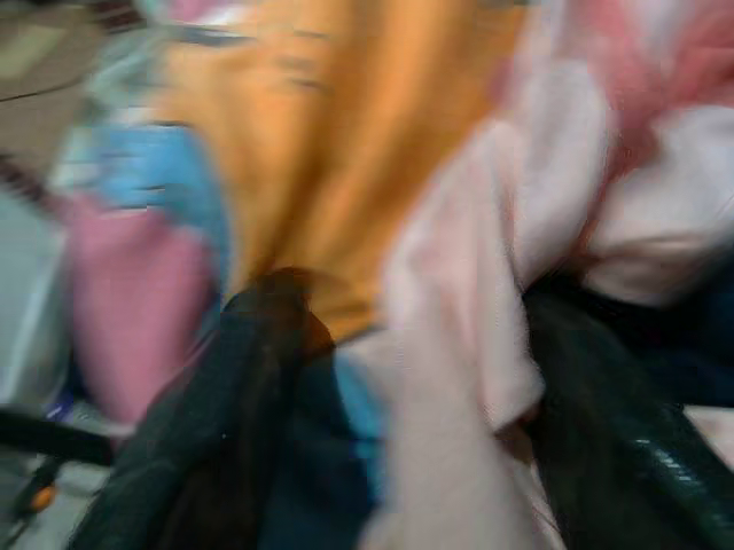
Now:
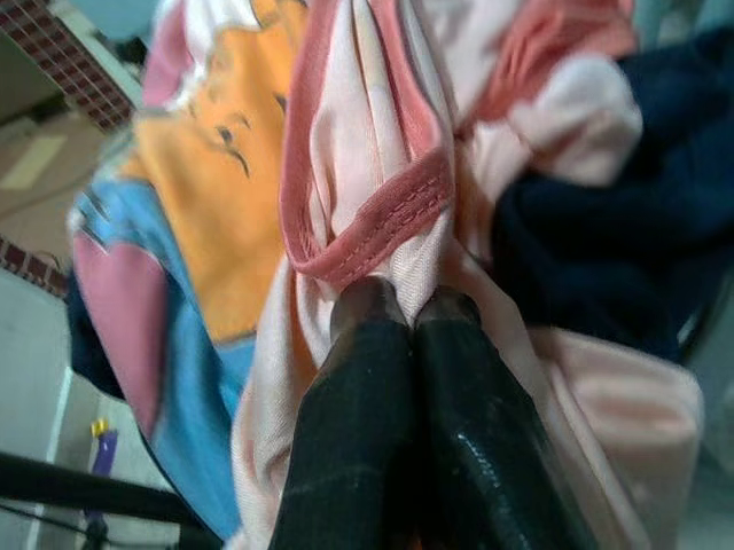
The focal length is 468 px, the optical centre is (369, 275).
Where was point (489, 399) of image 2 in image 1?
on the gripper
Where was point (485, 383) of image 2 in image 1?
on the gripper
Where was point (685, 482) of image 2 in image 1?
out of view
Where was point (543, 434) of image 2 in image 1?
on the gripper
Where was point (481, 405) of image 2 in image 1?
on the gripper
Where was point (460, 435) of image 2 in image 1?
on the gripper
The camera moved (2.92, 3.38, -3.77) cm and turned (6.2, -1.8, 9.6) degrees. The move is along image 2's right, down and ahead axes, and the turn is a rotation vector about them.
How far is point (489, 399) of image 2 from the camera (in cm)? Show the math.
Match in image 1: it moves with the camera, so can't triangulate
Depth: about 6.1 cm
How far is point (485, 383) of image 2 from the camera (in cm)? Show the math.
Match in image 1: it moves with the camera, so can't triangulate
Depth: about 6.3 cm
